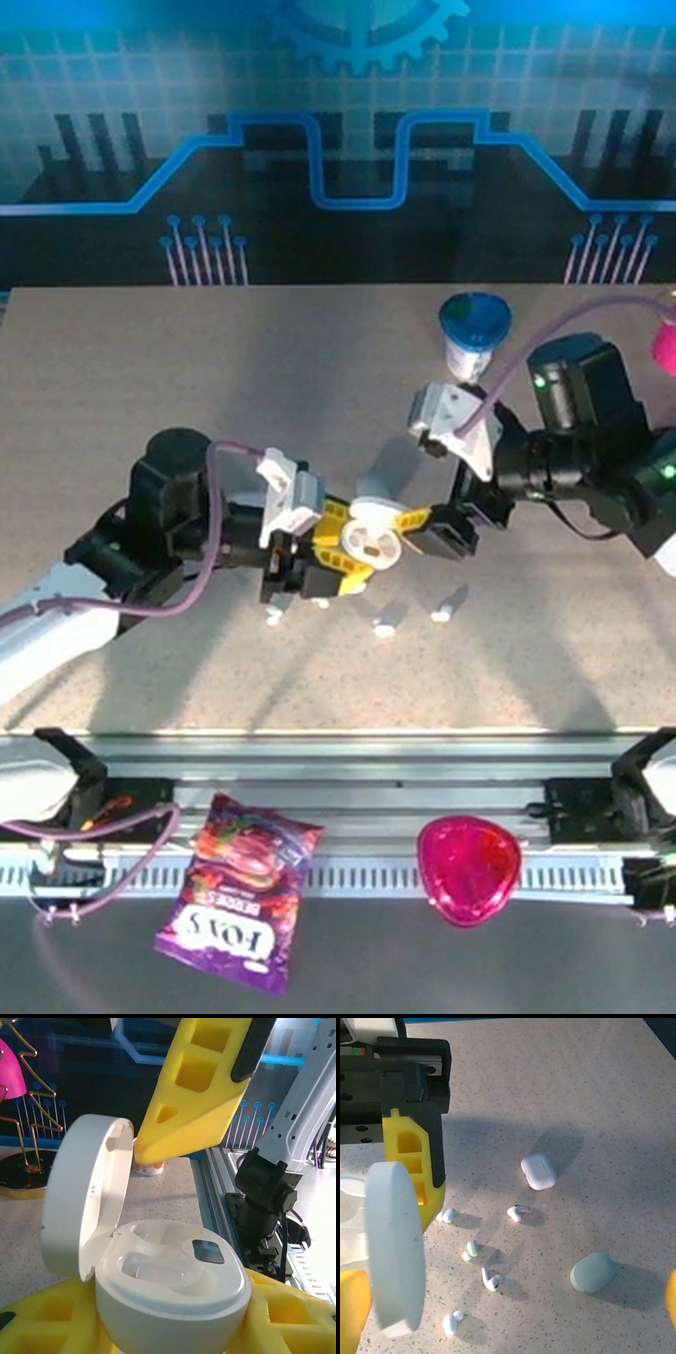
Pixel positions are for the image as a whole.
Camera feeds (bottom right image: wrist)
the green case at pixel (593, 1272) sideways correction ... Right: 9.9cm.
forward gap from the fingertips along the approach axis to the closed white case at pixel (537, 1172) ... 33.4cm.
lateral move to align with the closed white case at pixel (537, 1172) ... Right: 3.3cm.
